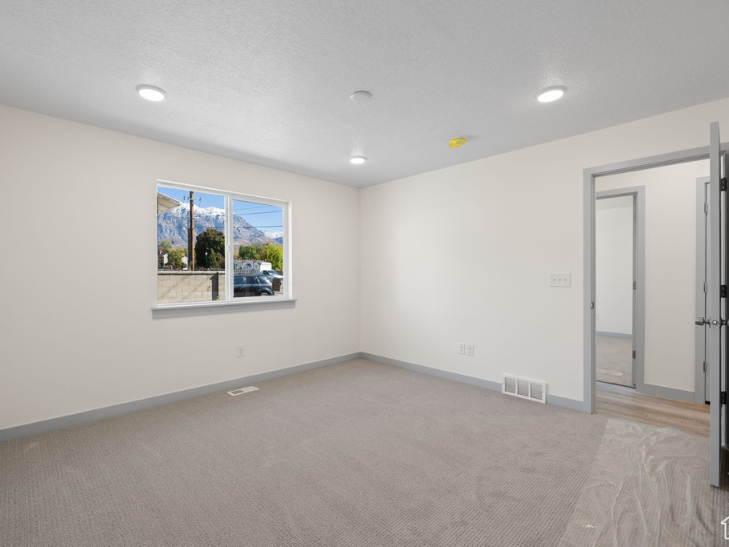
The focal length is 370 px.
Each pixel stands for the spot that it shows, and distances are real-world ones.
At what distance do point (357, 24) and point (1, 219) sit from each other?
2829 mm

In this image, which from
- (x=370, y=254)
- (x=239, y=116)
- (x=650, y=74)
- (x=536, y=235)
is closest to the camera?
(x=650, y=74)

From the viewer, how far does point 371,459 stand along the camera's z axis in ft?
8.05

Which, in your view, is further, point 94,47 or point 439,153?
point 439,153

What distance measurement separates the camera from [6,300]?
2.55 meters

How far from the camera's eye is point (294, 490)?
2.08 meters

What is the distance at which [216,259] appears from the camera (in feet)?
12.9

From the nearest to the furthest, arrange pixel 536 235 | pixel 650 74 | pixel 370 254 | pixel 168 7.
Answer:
pixel 168 7, pixel 650 74, pixel 536 235, pixel 370 254

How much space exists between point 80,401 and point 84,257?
1179 millimetres

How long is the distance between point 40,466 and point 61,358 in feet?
2.81

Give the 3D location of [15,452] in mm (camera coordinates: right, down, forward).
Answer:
(-2402, 1228, 2400)

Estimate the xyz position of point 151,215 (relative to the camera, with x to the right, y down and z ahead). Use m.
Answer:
(-1.98, -0.53, 3.31)

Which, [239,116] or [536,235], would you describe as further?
[536,235]

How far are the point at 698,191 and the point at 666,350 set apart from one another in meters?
1.56

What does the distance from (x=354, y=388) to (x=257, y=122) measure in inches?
109

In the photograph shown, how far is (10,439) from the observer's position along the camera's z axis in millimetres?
2554

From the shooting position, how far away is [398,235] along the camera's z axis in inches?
193

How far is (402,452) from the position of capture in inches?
101

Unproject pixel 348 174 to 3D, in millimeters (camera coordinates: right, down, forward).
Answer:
(-209, -1239, 4570)

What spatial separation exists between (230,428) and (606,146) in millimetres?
3957

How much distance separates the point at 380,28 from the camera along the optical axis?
188 centimetres

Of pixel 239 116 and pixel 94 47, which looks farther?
pixel 239 116

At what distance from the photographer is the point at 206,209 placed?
385 centimetres
